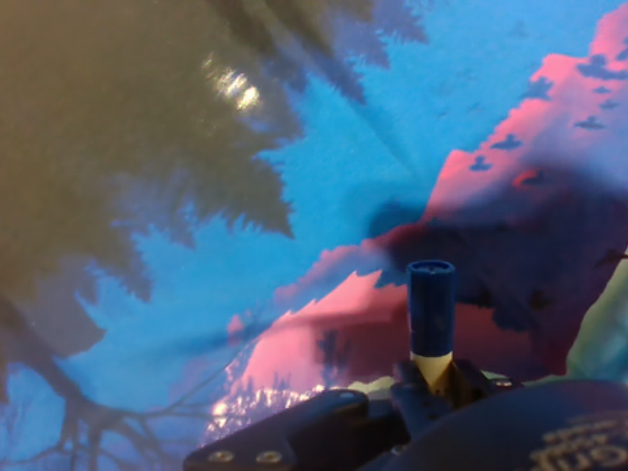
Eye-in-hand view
the spot at 463,138 distance from viewpoint	0.347 metres
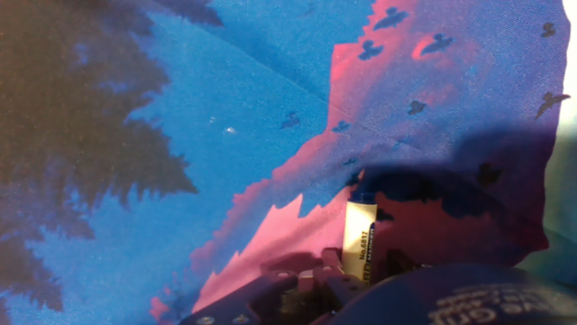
the spot at 428,16 distance from viewpoint	0.217 metres
